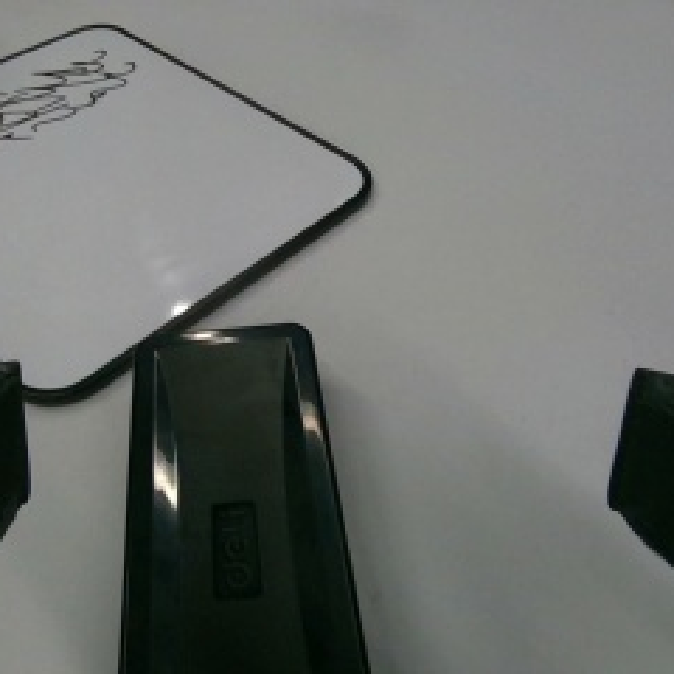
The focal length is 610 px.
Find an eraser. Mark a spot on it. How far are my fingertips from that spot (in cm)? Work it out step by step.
Where the fingertips would meet: pixel (302, 372), depth: about 11.2 cm
Eraser: pixel (231, 492), depth: about 13.9 cm
Ahead = object depth - fingertip depth = 13.9 - 11.2 = 2.7 cm
Right of the fingertips: about -1.4 cm
Down from the fingertips: about 2.9 cm
Straight-line distance = sqrt(ahead^2 + right^2 + down^2) = sqrt(2.7^2 + (-1.4)^2 + 2.9^2) = 4.2 cm
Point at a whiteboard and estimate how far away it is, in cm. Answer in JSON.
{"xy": [82, 197], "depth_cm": 24.3}
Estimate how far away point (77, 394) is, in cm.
18.5
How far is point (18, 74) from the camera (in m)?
0.306
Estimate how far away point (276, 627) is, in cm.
12.1
